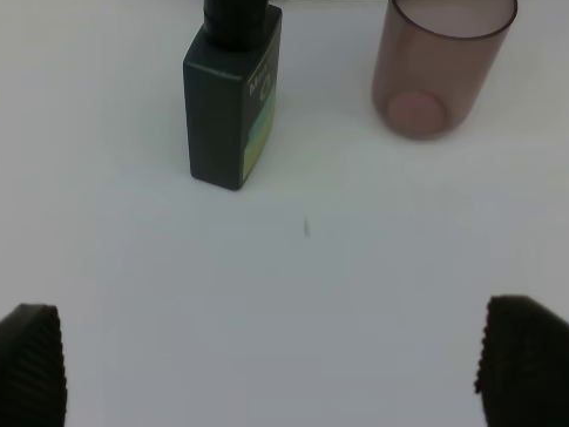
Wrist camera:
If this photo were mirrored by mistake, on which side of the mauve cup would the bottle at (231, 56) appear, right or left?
right

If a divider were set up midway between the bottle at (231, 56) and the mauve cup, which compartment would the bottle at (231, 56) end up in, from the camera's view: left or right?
left

